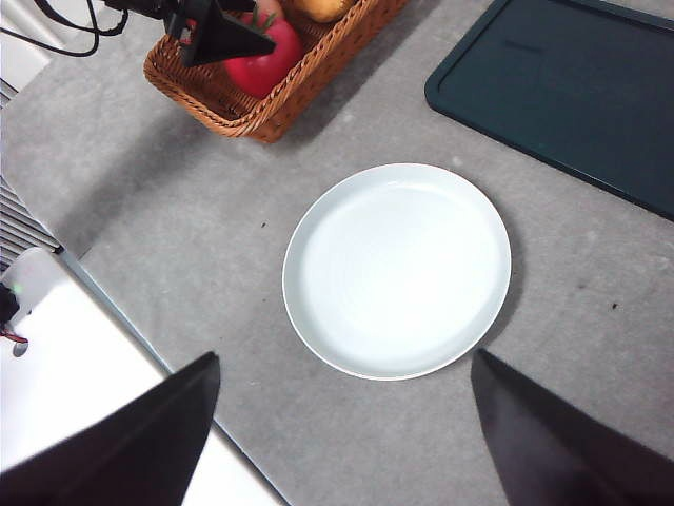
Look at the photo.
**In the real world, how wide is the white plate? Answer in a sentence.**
Side to side, the width of the white plate is about 7.3 inches.

